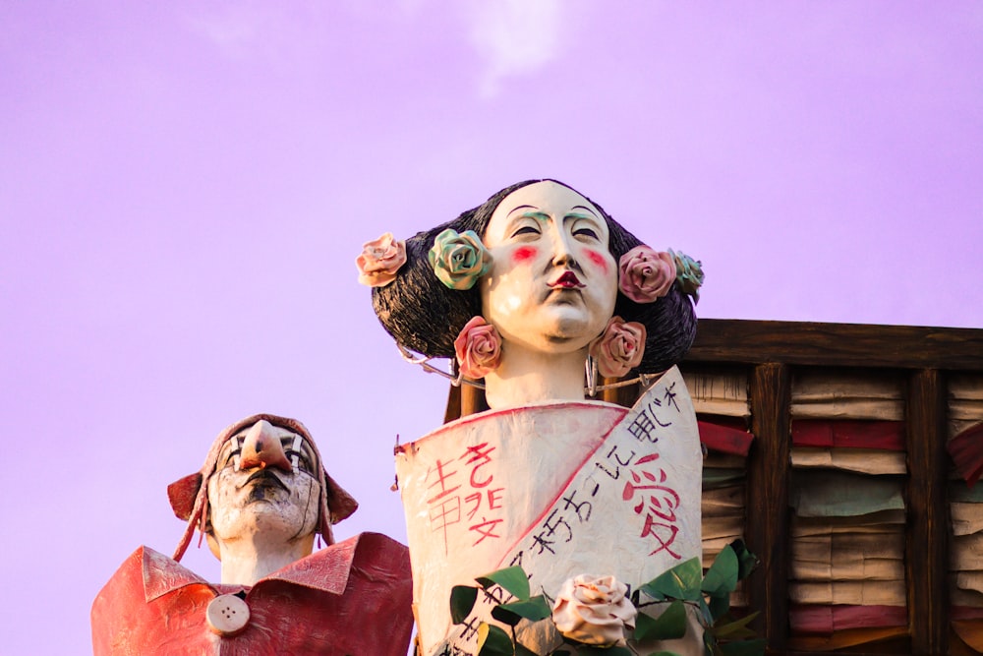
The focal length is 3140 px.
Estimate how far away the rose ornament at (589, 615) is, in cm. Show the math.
Opposite edges: (551, 610), (637, 610)
Actual span ≈ 22.2 cm
Apparent span = 637 - 551 = 86 px
Depth = focal length * actual span / apparent span = 3140 * 22.2 / 86 = 810.6 cm
